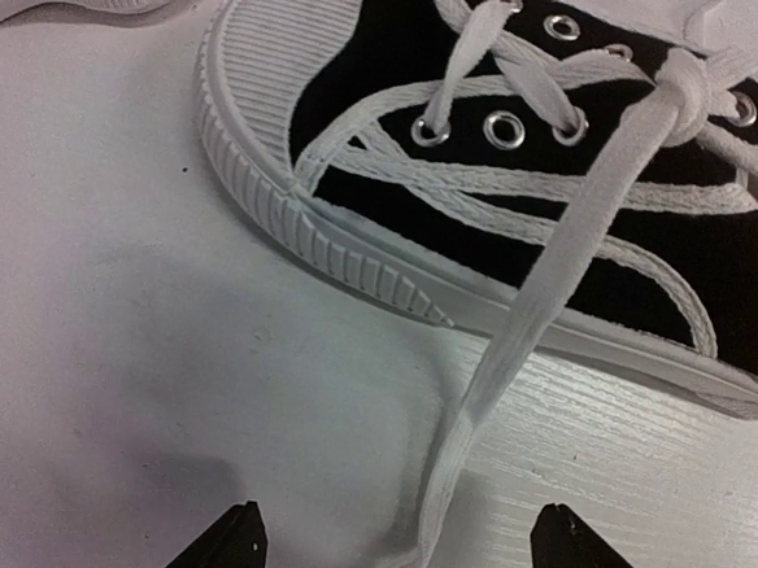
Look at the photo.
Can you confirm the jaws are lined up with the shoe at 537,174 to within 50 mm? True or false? false
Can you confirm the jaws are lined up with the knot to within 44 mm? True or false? false
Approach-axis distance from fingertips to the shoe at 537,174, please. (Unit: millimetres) 24
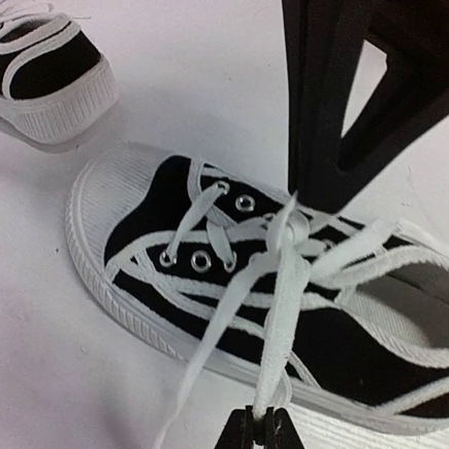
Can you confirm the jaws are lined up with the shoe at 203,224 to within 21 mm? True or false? false
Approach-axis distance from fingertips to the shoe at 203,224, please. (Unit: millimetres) 81
